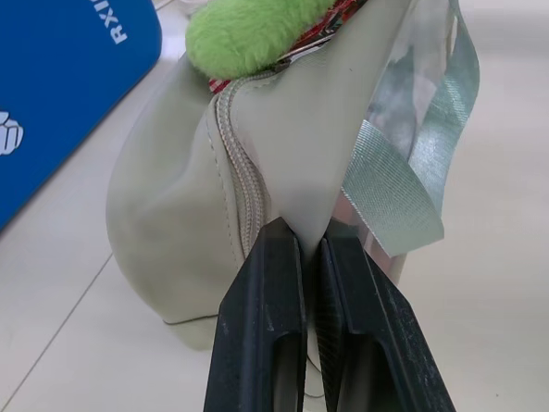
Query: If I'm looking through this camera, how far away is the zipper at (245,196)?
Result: The zipper at (245,196) sits about 104 millimetres away.
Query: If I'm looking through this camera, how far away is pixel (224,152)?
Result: Pixel (224,152) sits about 103 millimetres away.
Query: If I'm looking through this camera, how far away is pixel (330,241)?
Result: Pixel (330,241) sits about 78 millimetres away.
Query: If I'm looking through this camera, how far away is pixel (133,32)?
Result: Pixel (133,32) sits about 369 millimetres away.
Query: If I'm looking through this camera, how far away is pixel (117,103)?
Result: Pixel (117,103) sits about 378 millimetres away.
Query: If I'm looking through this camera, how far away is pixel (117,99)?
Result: Pixel (117,99) sits about 370 millimetres away.
